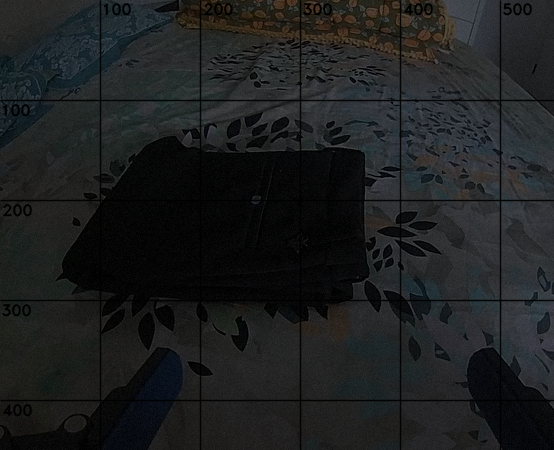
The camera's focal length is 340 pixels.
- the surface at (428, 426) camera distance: 0.210 metres
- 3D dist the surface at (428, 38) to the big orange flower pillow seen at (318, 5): 0.352 metres
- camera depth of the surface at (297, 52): 0.889 metres
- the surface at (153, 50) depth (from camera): 0.953 metres
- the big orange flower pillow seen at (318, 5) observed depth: 0.880 metres
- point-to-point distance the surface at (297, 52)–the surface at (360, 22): 0.237 metres
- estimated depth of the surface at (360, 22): 0.897 metres
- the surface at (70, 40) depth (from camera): 0.829 metres
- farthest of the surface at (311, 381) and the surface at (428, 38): the surface at (428, 38)
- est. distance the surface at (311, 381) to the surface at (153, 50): 1.085 metres
